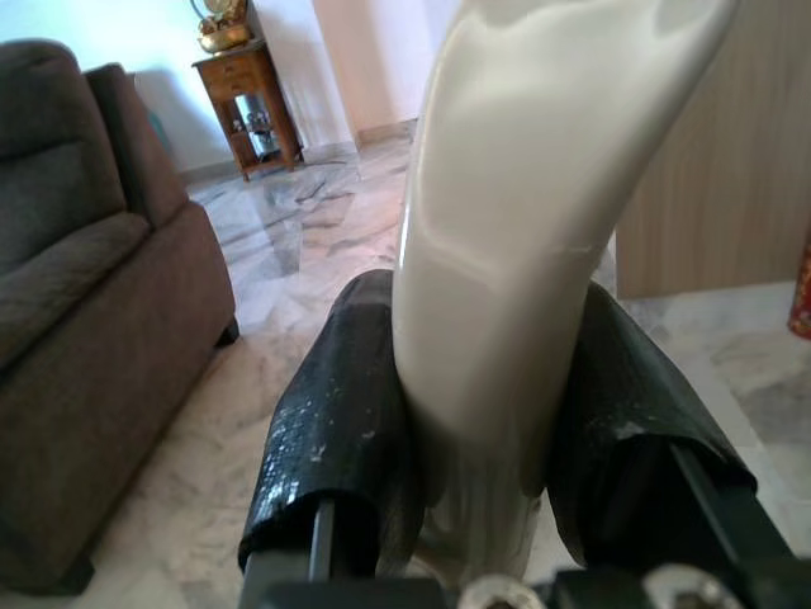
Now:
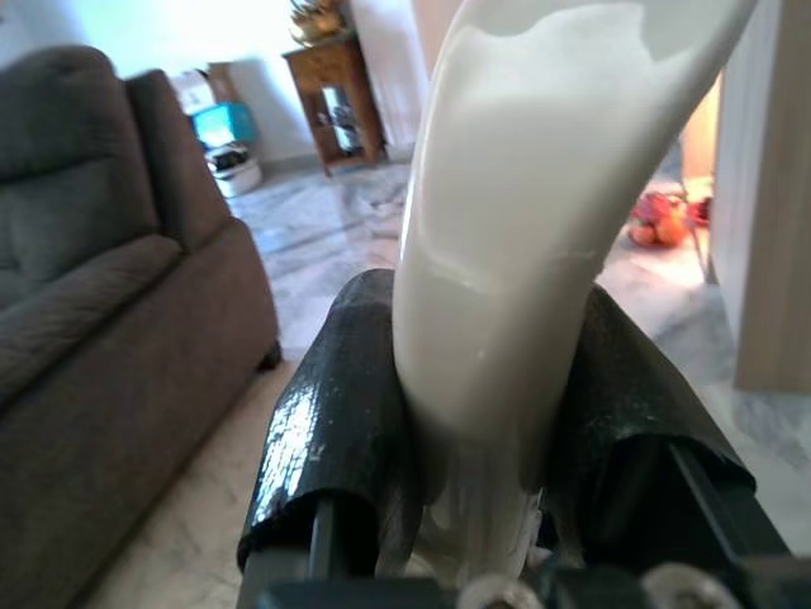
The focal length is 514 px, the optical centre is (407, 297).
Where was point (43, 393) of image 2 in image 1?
[53, 345]
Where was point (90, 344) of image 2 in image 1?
[87, 303]
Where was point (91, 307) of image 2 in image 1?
[85, 271]
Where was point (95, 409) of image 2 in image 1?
[97, 361]
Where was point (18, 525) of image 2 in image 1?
[43, 462]
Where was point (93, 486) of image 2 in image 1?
[100, 431]
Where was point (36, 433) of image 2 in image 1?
[50, 379]
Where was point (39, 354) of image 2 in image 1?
[47, 310]
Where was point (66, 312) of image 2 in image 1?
[63, 275]
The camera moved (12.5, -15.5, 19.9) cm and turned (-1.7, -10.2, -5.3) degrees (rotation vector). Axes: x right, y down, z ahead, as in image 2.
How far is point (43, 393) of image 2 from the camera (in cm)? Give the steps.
Same point in image 1: (53, 345)
Lens distortion: small
With the camera's turn undone = (53, 345) rotated by (1.7, 10.2, 5.3) degrees = (173, 300)
Parallax in x = 173 − 43 = 130 px
Pixels from centre = 173 − 407 = -234 px
Depth = (focal length × move right − pixels from centre × move ahead) ÷ parallax = (514 × 12.5 − (-234) × 19.9) ÷ 130 = (6425 − (-4656.6)) ÷ 130 = 11081.6 ÷ 130 = 85.2 cm
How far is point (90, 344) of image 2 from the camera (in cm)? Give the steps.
Same point in image 1: (87, 303)
Lens distortion: small
With the camera's turn undone = (87, 303) rotated by (1.7, 10.2, 5.3) degrees = (203, 265)
Parallax in x = 203 − 90 = 113 px
Pixels from centre = 203 − 407 = -204 px
Depth = (focal length × move right − pixels from centre × move ahead) ÷ parallax = (514 × 12.5 − (-204) × 19.9) ÷ 113 = (6425 − (-4059.6)) ÷ 113 = 10484.6 ÷ 113 = 92.8 cm
